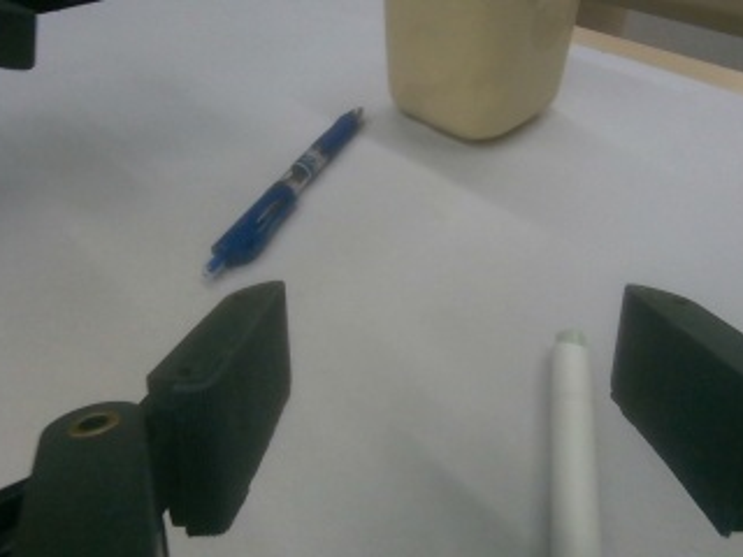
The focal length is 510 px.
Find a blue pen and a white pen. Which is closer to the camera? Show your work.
Blue pen: at (240, 244), depth ~ 21.2 cm
White pen: at (574, 521), depth ~ 13.7 cm
Depths: 13.7 < 21.2
Closer: white pen
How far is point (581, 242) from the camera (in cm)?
22.6
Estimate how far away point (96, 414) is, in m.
0.07
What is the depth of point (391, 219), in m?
0.24
